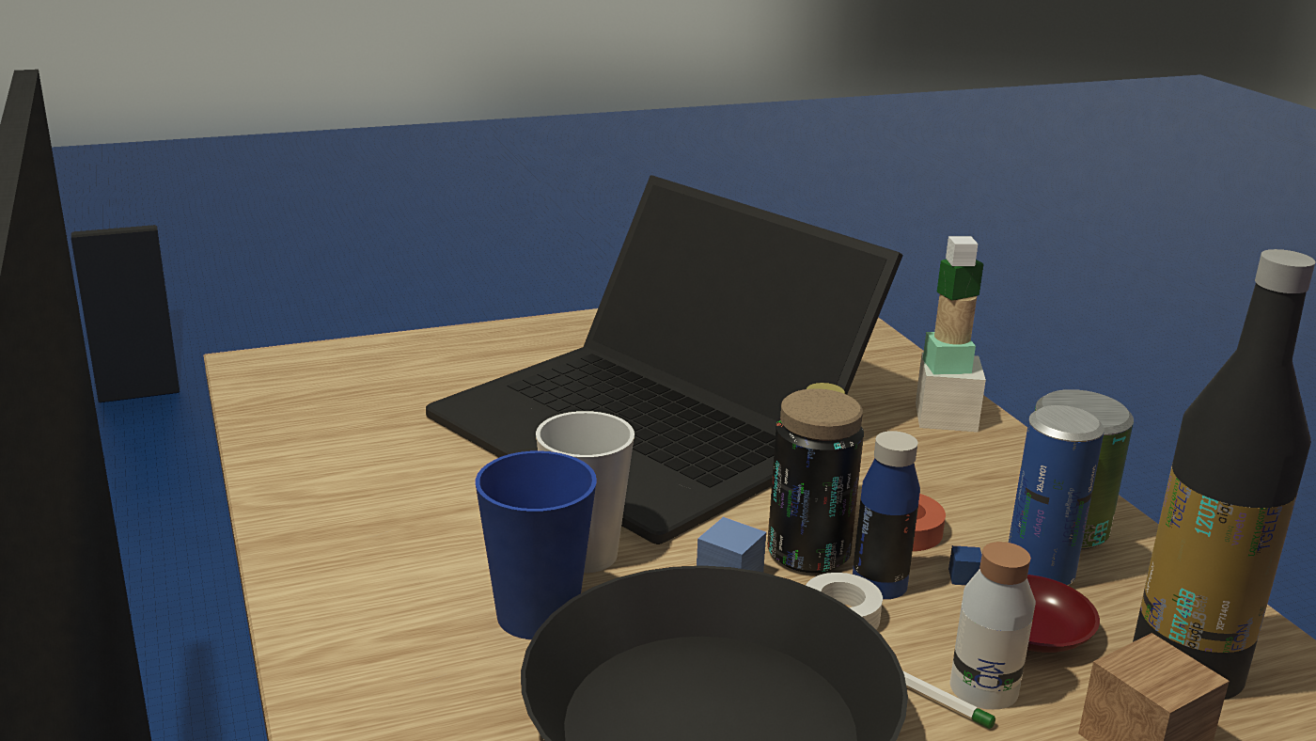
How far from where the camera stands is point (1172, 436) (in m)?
2.941

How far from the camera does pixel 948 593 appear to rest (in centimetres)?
98.3

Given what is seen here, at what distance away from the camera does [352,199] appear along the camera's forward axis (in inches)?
169.84

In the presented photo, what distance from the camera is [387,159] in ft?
15.599

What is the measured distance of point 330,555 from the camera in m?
1.005

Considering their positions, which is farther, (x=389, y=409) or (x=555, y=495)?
(x=389, y=409)

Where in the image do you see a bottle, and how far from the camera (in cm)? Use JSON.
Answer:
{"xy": [888, 514], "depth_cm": 94.3}

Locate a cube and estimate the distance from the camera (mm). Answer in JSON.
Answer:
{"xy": [950, 399], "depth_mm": 1214}

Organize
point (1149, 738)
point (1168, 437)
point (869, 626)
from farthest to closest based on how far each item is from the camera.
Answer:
point (1168, 437), point (869, 626), point (1149, 738)

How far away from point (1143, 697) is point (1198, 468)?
14.7 cm

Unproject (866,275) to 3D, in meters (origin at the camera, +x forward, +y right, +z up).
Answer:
(1.162, 0.185, 0.084)

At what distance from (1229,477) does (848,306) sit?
41.9cm

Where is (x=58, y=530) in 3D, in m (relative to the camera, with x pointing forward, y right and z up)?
(0.842, -0.385, -0.103)

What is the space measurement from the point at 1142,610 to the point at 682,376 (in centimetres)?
50.3

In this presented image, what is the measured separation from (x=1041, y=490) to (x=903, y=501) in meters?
0.106

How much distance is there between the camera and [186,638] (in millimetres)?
2168

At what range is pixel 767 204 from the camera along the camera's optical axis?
4403mm

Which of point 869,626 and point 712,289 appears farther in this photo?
point 712,289

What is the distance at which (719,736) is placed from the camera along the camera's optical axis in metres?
0.825
